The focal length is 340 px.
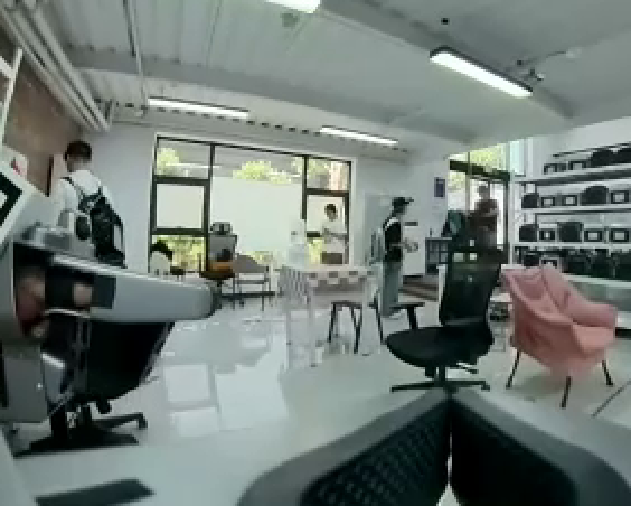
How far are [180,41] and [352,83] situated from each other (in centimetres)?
193.4

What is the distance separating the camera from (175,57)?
3535 millimetres

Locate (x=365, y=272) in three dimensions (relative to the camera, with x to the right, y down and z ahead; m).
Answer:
(0.429, 0.169, 3.002)

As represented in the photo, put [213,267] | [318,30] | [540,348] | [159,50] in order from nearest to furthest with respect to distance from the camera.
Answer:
[540,348] < [318,30] < [159,50] < [213,267]

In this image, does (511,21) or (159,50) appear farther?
(159,50)

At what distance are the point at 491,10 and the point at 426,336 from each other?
2.503m

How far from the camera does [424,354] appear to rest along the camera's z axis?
1.737 meters

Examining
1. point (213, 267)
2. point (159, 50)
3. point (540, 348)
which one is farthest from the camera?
point (213, 267)

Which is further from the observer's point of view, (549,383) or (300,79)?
(300,79)

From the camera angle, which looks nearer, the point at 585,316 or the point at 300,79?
the point at 585,316

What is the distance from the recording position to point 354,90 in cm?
401.0

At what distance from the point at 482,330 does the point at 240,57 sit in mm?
3528

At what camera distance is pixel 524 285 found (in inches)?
82.12

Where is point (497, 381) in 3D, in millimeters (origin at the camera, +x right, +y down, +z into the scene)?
(1267, 995, 2180)

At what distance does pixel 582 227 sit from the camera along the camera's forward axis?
2.930m

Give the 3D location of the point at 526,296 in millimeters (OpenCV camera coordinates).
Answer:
(1450, 341, 2061)

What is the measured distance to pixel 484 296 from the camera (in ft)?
5.999

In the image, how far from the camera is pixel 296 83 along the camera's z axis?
13.176 feet

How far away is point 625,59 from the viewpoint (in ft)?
6.417

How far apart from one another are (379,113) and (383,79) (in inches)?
33.13

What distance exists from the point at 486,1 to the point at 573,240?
8.928 feet

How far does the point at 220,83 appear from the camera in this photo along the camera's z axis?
150.82 inches

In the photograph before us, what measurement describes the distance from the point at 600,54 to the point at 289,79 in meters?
3.428
